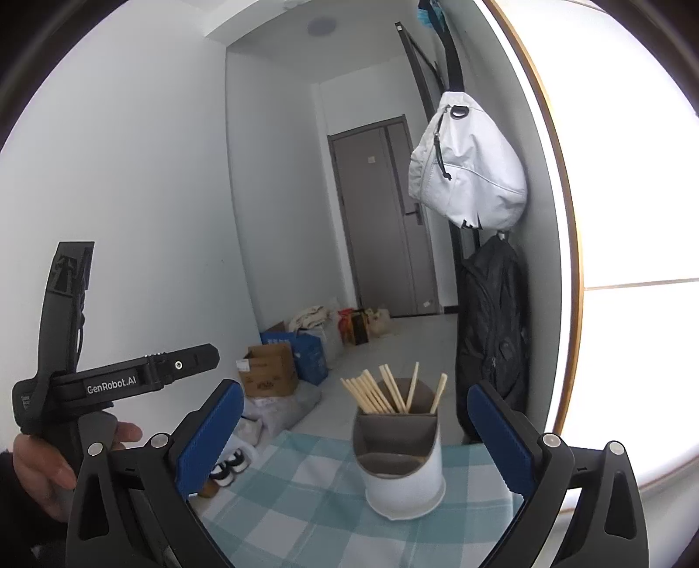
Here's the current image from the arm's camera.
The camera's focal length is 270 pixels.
Depth estimate for pixel (258,513), please. Use m. 0.3 m
depth of pixel (332,230) relative to the holder located at (400,463), how much more
Use m. 2.3 m
Distance from the chopsticks located at (392,388) to pixel (332,230), in m? 2.4 m
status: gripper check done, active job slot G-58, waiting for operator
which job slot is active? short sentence The active job slot is G-58.
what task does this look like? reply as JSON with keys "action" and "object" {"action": "pick up or place", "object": "wooden sticks in a container"}
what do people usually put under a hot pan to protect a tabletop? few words A trivet or heat-resistant mat
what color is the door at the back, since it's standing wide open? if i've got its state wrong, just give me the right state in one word Closed
From the camera's point of view, is pixel (319,170) or the chopsticks located at (392,388) farther away? pixel (319,170)
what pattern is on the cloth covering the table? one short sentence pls It has a checked pattern.
